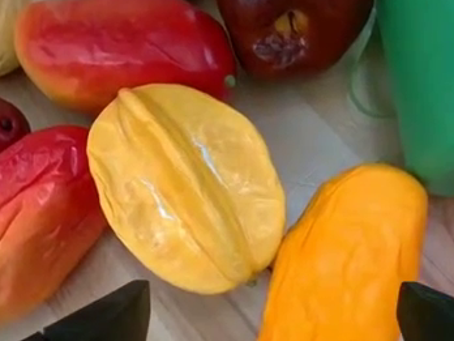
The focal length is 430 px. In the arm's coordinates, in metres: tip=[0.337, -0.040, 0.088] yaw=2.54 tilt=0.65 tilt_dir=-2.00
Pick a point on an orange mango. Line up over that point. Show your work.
Orange mango: pixel (335, 292)
Going straight down, the gripper lands at: (282, 314)
Gap right in the image ≈ 0.020 m
Gap up in the image ≈ 0.008 m
Image right, in the arm's axes = (cos(yaw), sin(yaw)) = (cos(2.54), sin(2.54)) = (-0.824, 0.566)
Image up, in the arm's axes = (-sin(yaw), cos(yaw)) = (-0.566, -0.824)
Move = gap right × image right + gap up × image up = 0.020 × (-0.824, 0.566) + 0.008 × (-0.566, -0.824) = (-0.021, 0.005) m
Goal = tip + move = (0.337, -0.040) + (-0.021, 0.005) = (0.316, -0.035) m
Distance to move = √((-0.021)² + 0.005²) = 0.022 m
Lined up before the move (within 0.02 m)? 0.022 ≥ 0.02, so no
